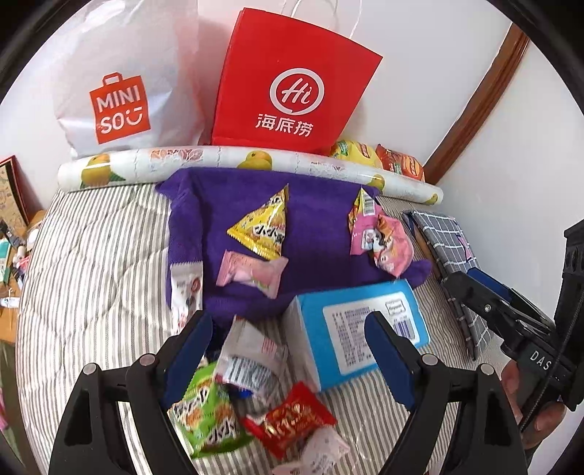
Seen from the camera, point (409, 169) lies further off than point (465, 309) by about 22.8 cm.
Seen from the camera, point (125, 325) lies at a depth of 17.9 cm.
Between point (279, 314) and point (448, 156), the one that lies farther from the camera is point (448, 156).
